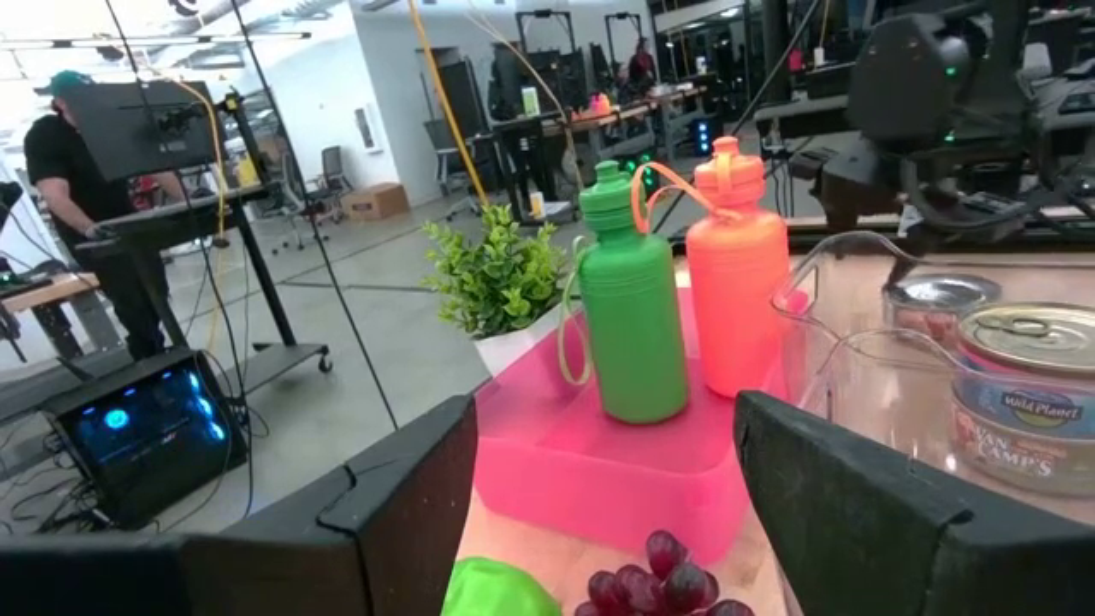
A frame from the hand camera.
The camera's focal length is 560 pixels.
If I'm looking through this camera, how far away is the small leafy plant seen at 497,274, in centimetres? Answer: about 45.1 cm
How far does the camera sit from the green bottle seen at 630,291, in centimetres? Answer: about 38.3 cm
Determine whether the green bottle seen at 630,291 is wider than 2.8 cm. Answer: yes
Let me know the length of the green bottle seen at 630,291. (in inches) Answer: about 7.6 in
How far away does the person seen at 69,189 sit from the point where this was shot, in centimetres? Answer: about 246.6 cm
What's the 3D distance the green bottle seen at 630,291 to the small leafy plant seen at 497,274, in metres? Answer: about 0.121 m
